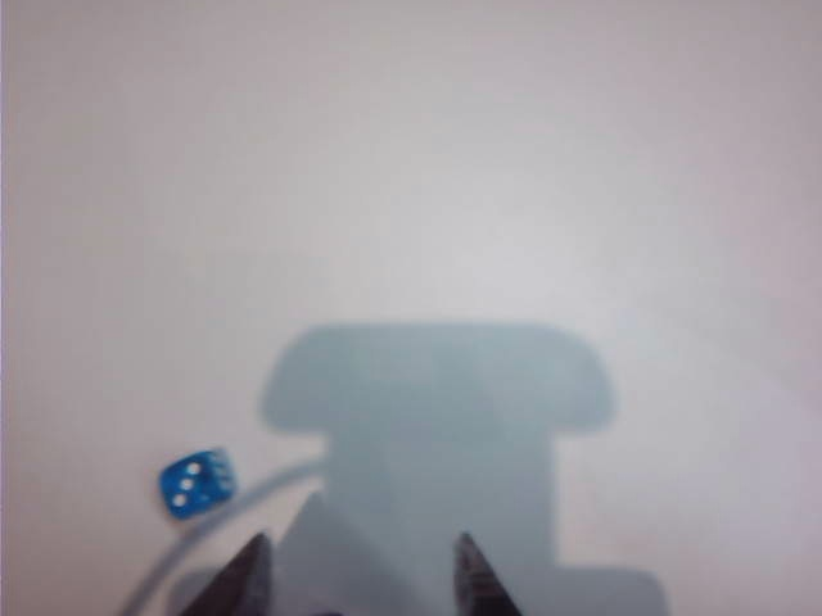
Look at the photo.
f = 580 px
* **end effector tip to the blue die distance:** 2.0in
